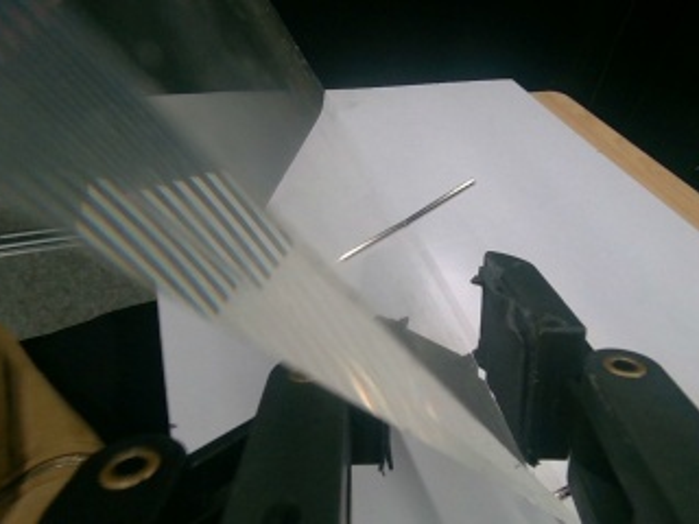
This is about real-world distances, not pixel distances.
<question>Any idea how far the point at x=617, y=437 is from the point at x=691, y=197?</question>
<answer>Estimated: 0.61 m.</answer>
<question>The point at x=691, y=197 and the point at x=437, y=284: which is further from the camera?</question>
<answer>The point at x=691, y=197.</answer>
<question>How far into the scene is the point at x=686, y=149, counting from the camera?</question>
<answer>Looks like 1.48 m.</answer>
<question>Measure the straight-line distance from the point at x=437, y=284 to the point at x=81, y=411.</question>
<answer>My estimate is 0.30 m.</answer>
<question>please estimate depth for the point at x=81, y=411</question>
<answer>I'd estimate 0.40 m.</answer>
